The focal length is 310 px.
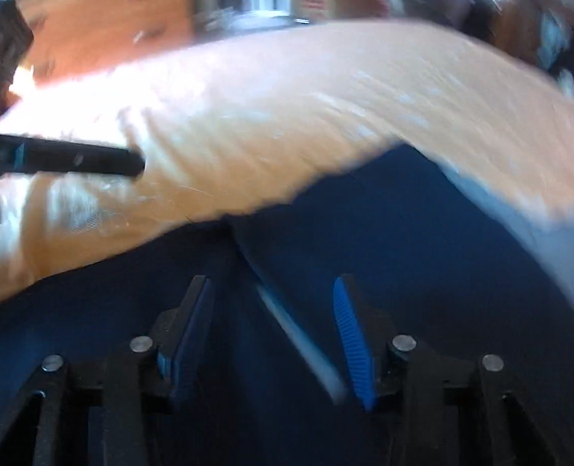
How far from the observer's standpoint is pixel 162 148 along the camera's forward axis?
32.9 cm

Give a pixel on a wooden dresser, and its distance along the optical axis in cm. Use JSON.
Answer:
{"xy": [115, 15], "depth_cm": 79.7}

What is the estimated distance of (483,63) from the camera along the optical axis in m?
0.63

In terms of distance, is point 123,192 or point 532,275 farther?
point 123,192

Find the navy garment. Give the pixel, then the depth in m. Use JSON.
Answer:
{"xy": [378, 232], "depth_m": 0.232}

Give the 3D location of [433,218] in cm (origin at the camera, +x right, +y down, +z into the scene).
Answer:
(12.4, -1.1, 24.1)

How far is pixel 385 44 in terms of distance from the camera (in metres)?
0.64

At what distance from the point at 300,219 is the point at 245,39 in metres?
0.62

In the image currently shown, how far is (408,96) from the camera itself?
1.441 ft

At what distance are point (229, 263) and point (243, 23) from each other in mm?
1501

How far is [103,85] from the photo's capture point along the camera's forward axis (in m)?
0.49

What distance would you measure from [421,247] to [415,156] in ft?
0.44

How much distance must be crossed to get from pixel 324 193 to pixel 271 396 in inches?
6.80

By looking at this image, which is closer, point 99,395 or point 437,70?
point 99,395

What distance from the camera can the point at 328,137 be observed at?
1.132 feet

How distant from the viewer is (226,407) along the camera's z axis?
0.455 ft

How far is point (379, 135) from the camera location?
13.87 inches

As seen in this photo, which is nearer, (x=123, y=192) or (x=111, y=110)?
(x=123, y=192)

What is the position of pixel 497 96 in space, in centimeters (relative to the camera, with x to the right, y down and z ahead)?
(43.9, -27.2, 48.5)
